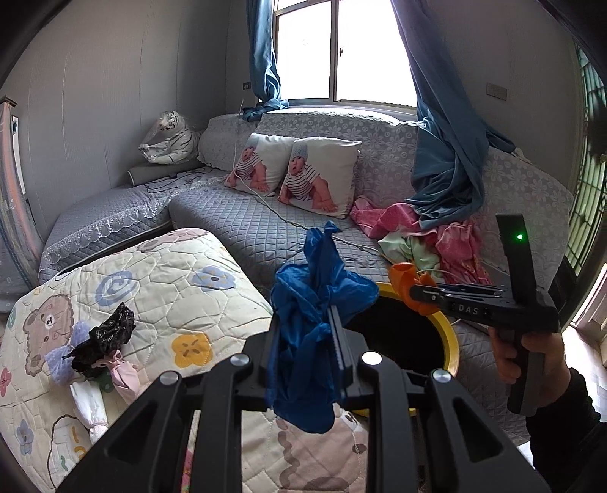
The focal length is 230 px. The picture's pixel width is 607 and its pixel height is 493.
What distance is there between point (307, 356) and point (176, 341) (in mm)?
273

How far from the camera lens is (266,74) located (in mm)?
1386

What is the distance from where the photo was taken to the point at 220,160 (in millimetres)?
1744

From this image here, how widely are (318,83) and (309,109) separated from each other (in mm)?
512

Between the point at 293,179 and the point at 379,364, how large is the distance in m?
1.101

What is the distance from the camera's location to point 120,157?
1499 mm

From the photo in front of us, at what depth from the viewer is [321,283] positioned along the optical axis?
0.129m

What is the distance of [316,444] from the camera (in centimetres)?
18.2

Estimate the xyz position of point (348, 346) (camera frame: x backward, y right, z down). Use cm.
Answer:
(-8.5, 1.7, 3.4)

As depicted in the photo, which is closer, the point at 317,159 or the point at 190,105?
the point at 317,159

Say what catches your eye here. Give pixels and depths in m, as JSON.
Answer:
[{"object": "yellow-rimmed bin", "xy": [450, 341], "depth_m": 0.330}, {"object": "peel", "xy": [402, 277], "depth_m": 0.279}, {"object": "crumpled blue plastic bag", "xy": [315, 303], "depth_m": 0.118}]

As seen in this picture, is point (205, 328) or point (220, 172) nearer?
point (205, 328)

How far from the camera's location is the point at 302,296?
0.392 feet

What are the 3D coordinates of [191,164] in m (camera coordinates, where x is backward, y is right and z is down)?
(-1.837, -1.024, -0.861)

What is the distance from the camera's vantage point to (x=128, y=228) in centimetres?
107.2

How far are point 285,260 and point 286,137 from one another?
34.41 inches

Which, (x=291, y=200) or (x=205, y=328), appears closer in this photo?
(x=205, y=328)

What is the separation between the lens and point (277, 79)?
147.0 cm
